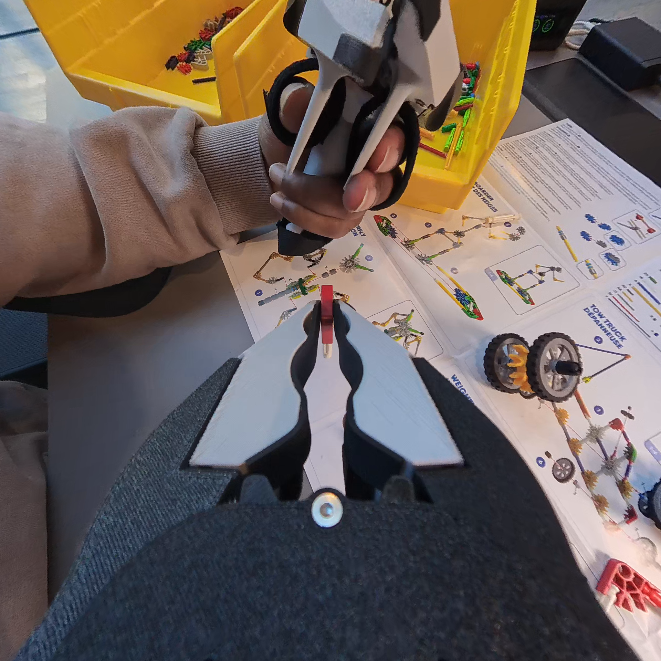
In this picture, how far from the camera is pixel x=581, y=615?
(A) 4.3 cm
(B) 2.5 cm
A
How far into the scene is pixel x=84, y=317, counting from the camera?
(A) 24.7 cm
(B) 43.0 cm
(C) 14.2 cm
A
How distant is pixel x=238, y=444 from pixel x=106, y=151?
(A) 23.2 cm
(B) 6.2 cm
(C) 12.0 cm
A
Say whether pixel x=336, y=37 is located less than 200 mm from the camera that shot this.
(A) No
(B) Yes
B
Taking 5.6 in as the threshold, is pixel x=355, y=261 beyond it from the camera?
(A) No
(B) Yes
B
